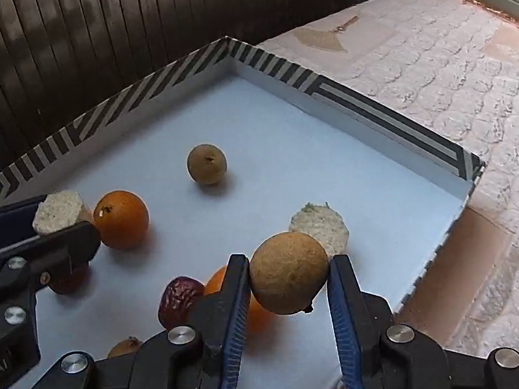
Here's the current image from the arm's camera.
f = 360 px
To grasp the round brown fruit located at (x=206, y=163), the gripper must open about 1.0in.
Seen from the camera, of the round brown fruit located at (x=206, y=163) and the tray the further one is the tray.
